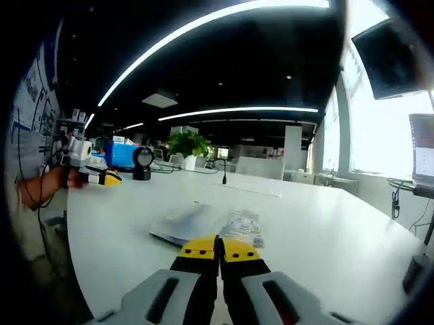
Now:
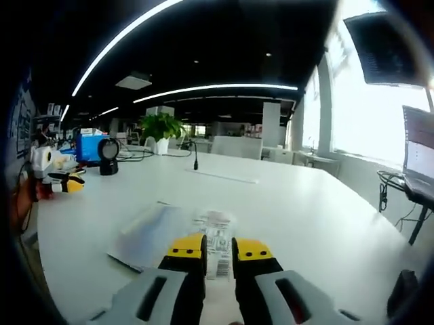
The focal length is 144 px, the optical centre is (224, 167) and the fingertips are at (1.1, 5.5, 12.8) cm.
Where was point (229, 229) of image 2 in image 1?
[253, 232]
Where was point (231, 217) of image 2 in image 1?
[255, 223]
